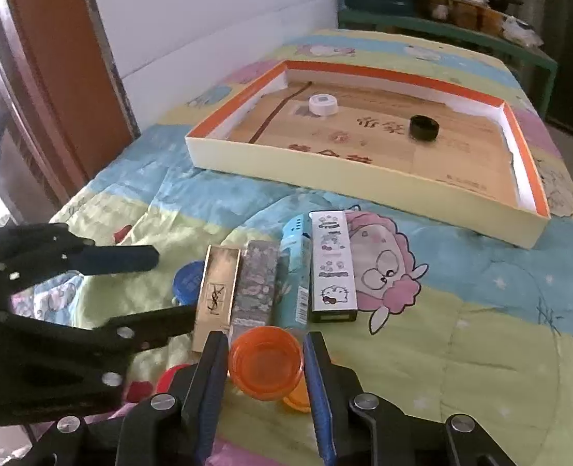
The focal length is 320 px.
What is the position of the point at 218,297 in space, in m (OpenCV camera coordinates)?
(-0.036, 0.034, 0.165)

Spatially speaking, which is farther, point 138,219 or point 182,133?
point 182,133

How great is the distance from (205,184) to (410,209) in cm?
16.5

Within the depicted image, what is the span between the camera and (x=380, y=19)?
894 millimetres

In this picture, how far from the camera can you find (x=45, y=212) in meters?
0.472

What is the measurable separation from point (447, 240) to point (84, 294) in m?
0.257

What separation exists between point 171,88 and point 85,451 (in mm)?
424

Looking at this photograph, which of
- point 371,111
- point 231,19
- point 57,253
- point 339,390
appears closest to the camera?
point 339,390

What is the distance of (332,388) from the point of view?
8.0 cm

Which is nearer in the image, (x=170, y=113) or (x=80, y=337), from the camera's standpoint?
(x=80, y=337)

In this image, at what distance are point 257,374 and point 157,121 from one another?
0.359 m

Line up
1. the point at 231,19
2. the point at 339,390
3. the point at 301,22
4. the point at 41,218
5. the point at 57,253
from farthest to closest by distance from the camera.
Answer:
the point at 301,22, the point at 41,218, the point at 231,19, the point at 57,253, the point at 339,390

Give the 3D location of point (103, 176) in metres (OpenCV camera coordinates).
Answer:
(-0.193, -0.064, 0.298)

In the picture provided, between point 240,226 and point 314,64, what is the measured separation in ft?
0.935

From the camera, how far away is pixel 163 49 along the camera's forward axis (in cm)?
34.2

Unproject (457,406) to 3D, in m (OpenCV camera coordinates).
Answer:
(0.089, 0.086, 0.129)

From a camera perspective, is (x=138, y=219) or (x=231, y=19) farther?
(x=231, y=19)

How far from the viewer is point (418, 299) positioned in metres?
0.175

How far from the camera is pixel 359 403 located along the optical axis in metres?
0.071

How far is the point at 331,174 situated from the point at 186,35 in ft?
1.049

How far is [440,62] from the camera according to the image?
0.496 m

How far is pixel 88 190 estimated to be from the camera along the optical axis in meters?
0.282

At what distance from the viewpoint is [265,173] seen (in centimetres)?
25.6
